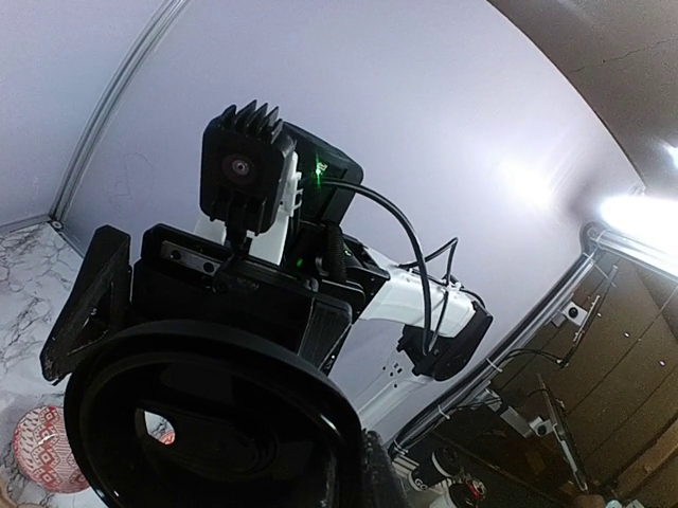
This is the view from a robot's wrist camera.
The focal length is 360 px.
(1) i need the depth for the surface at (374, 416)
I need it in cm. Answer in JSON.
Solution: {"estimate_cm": 49.7}
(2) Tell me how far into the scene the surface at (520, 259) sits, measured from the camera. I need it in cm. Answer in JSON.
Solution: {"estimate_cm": 68.2}
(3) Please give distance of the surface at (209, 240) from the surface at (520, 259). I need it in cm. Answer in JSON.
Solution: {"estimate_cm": 66.0}
